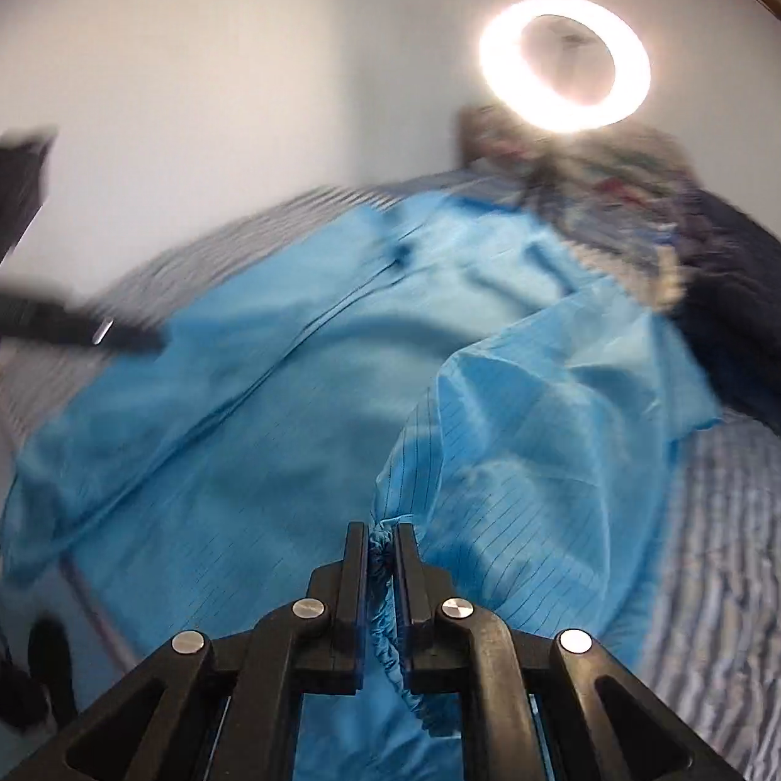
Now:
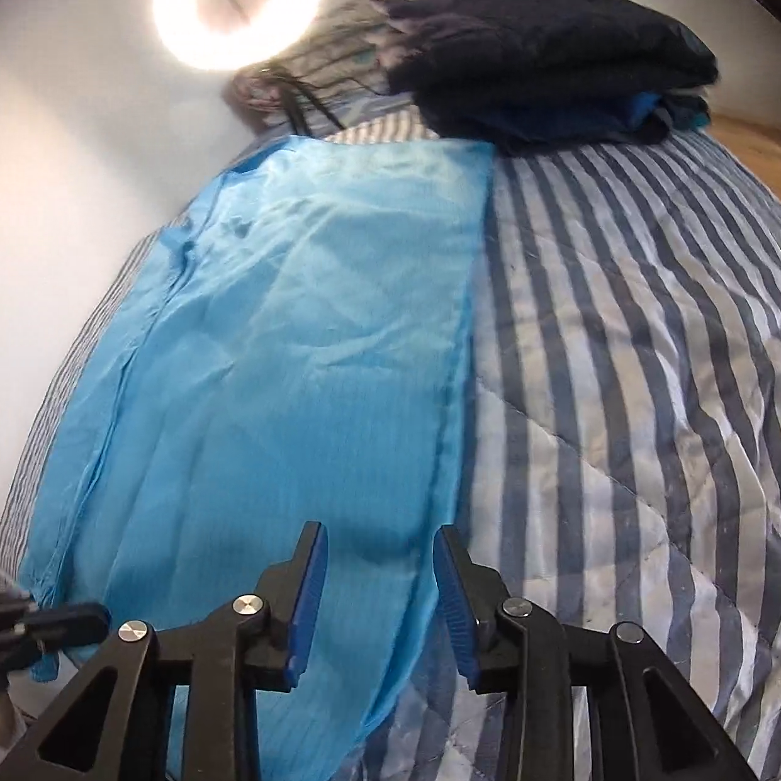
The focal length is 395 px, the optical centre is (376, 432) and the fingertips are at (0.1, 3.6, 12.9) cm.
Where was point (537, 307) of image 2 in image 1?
[700, 546]
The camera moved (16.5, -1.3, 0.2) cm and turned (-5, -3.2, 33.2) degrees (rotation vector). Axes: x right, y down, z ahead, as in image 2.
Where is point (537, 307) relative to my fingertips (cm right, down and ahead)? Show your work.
Same point in image 1: (700, 546)
Lens distortion: too large to triangulate
Estimated depth ≈ 19.3 cm
Right of the camera ≈ 8.7 cm
Down from the camera ≈ -6.7 cm
Offset = (right, down, depth) − fingertips = (8.7, -6.7, 19.3) − (0.1, 3.6, 12.9) = (8.6, -10.3, 6.4) cm
Between the fingers? no
